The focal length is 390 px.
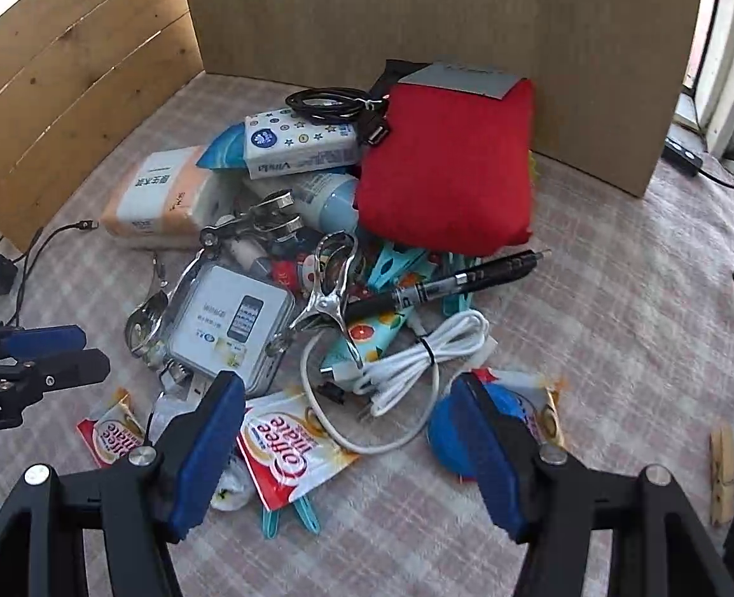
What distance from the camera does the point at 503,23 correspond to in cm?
21.4

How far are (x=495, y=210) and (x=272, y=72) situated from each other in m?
0.339

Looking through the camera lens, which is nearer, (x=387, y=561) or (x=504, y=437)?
(x=504, y=437)

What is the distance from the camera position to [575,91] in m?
0.218

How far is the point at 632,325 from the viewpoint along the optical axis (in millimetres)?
203

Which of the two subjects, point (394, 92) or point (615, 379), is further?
point (394, 92)

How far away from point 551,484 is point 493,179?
16.2 centimetres

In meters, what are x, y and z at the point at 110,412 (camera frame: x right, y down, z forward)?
(-0.178, 0.083, 0.224)

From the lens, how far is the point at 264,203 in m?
0.231

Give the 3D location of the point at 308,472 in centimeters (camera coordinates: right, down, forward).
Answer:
(-3.0, 9.3, 19.3)

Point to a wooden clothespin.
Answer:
(722, 464)

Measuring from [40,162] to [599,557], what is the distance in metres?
0.650

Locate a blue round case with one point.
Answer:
(446, 435)

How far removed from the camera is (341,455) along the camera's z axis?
0.652ft

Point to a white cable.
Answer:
(409, 359)

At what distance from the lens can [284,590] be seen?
0.171 m

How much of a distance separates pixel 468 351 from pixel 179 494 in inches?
6.47

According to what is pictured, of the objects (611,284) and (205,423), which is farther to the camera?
(611,284)

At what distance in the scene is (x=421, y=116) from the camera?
0.707 ft

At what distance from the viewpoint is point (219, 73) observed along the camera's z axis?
44.1 centimetres
